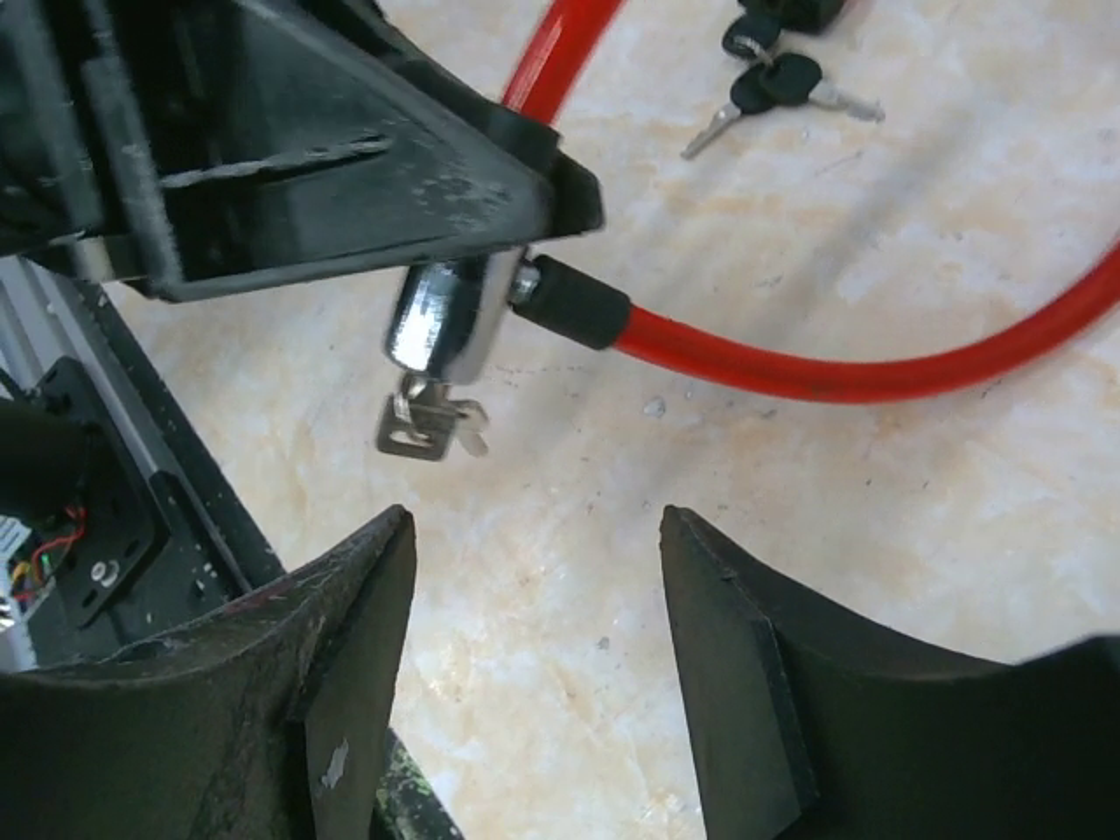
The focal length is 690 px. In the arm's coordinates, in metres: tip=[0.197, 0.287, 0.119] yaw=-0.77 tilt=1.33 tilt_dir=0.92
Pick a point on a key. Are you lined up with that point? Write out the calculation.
Key: pixel (795, 79)
Spot straight below the gripper: (683, 599)
Error right in the image ≈ 0.068 m
Error up in the image ≈ 0.203 m
Image right, in the arm's axes = (cos(yaw), sin(yaw)) = (cos(-0.77), sin(-0.77)) = (0.718, -0.696)
Image up, in the arm's axes = (-sin(yaw), cos(yaw)) = (0.696, 0.718)
Move = error right × image right + error up × image up = 0.068 × (0.718, -0.696) + 0.203 × (0.696, 0.718) = (0.190, 0.098) m
New position = tip + move = (0.197, 0.287) + (0.190, 0.098) = (0.387, 0.385) m
Distance to move = √(0.190² + 0.098²) = 0.214 m
Lined up (within 0.02 m)? 0.214 ≥ 0.02, so no
